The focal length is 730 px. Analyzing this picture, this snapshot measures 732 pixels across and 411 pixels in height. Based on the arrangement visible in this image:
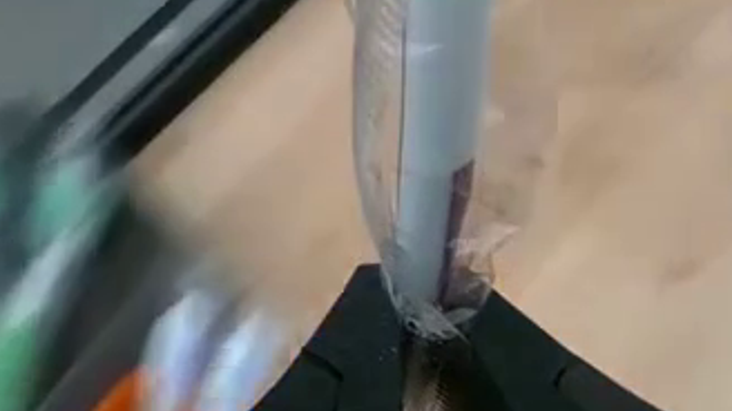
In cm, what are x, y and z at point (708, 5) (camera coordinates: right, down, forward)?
(15.8, -9.2, 33.1)

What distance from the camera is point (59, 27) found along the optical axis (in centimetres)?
187.3

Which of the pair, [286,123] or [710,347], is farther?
[286,123]

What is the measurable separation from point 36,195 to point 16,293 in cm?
4.3

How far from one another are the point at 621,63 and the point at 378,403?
0.300 metres

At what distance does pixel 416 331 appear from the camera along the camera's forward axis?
8.7 cm

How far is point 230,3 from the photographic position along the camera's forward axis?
40.5 centimetres

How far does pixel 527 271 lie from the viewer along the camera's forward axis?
30.1 centimetres

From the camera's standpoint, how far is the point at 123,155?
39.0 cm

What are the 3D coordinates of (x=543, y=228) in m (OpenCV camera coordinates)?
(0.074, 0.010, 0.307)

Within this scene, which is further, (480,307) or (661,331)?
(661,331)

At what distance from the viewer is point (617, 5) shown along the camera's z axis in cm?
34.5

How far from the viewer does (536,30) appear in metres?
0.353

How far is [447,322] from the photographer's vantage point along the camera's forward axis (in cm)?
8.9

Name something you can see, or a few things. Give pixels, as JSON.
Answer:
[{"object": "wrapped toothbrush", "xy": [425, 23]}]

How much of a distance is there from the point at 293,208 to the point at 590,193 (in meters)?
0.137

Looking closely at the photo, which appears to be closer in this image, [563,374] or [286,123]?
[563,374]

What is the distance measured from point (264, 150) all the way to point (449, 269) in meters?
0.292
